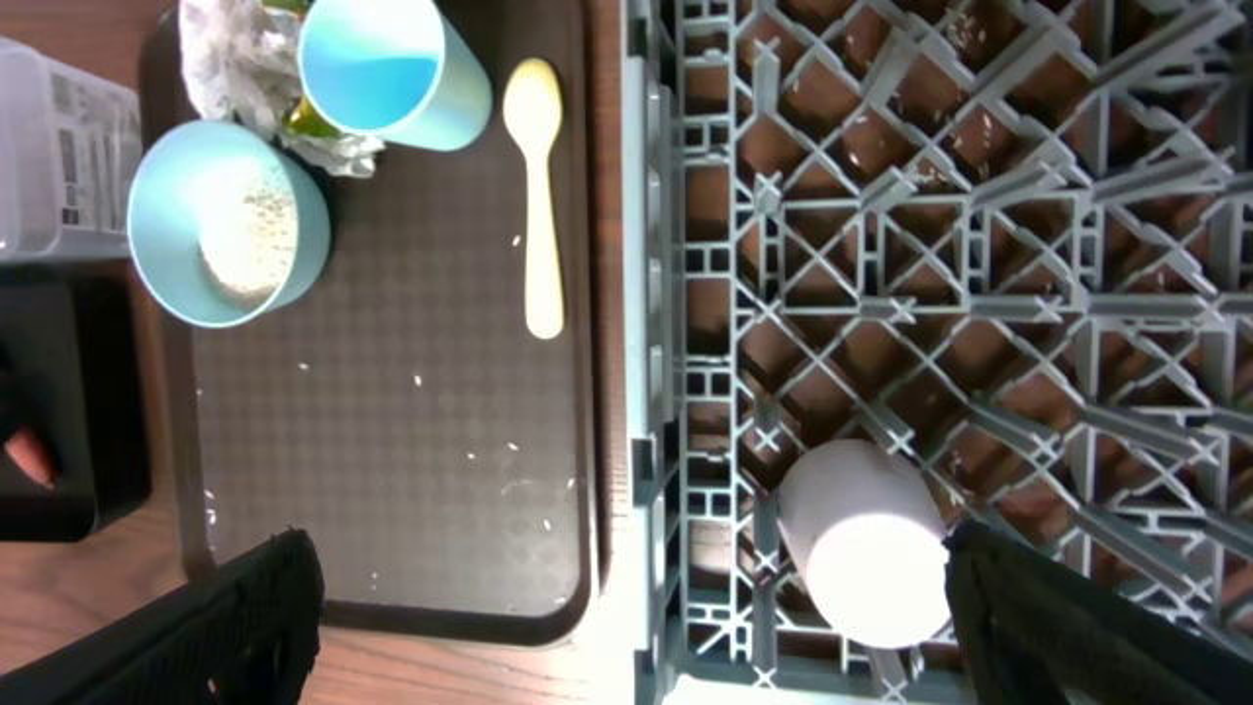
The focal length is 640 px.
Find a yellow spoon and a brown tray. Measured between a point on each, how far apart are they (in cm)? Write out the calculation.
Yellow spoon: pixel (533, 91), depth ≈ 36.0 cm
Brown tray: pixel (380, 418), depth ≈ 40.6 cm
Difference across the image ≈ 21.7 cm
Depth difference = 40.6 − 36.0 = 4.6 cm
Straight-line distance = √(difference across the image² + depth difference²) = √(21.7² + 4.6²) = 22.2 cm
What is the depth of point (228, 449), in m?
0.43
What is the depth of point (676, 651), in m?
0.34
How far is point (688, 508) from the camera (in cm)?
35.7
